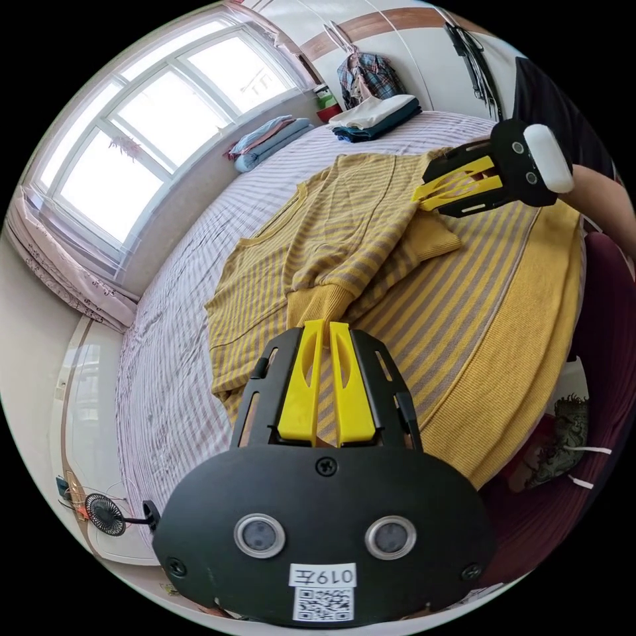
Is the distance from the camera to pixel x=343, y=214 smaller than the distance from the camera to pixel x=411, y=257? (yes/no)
no
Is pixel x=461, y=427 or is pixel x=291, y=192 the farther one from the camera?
Pixel x=291, y=192 lies farther out.
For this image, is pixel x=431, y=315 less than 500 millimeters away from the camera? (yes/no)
yes
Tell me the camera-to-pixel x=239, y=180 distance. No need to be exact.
The depth is 1071 millimeters.
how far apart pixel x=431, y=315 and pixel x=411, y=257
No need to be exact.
I'd say 77 millimeters.
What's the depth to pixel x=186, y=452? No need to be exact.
Roughly 306 millimeters from the viewpoint.
